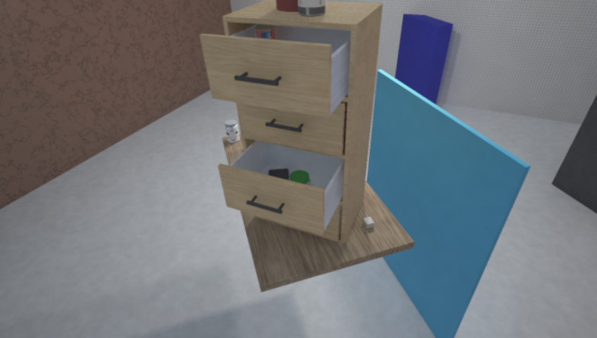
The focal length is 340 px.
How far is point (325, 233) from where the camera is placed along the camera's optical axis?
42.88 inches

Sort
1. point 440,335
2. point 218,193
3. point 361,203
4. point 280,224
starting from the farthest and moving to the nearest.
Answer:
1. point 218,193
2. point 440,335
3. point 361,203
4. point 280,224

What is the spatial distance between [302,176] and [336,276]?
4.452 feet

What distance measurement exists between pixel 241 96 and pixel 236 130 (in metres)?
0.843

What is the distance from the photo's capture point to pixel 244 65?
2.414 ft

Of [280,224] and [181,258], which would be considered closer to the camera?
[280,224]

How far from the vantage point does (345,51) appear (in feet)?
2.417

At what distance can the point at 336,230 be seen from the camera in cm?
106.1

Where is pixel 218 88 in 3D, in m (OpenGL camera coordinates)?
(-0.191, 0.193, -0.803)

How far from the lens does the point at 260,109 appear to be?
0.921 metres

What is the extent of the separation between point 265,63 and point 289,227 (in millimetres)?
608

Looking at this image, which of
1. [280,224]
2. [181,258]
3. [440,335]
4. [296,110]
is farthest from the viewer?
[181,258]

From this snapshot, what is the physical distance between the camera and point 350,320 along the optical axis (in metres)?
1.861

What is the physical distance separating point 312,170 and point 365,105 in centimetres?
28.1

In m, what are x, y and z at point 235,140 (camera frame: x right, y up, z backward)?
(-0.307, 0.139, -1.637)

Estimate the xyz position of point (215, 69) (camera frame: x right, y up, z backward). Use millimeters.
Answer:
(-191, 230, -775)

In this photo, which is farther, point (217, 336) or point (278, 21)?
point (217, 336)

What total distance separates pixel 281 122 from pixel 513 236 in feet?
7.023

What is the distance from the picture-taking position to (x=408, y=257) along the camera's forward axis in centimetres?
186.3

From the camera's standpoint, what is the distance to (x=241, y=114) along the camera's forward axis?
95.9 centimetres

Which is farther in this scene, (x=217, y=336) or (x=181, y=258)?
(x=181, y=258)

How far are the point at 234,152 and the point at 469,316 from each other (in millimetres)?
1554

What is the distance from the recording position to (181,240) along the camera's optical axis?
7.846 feet
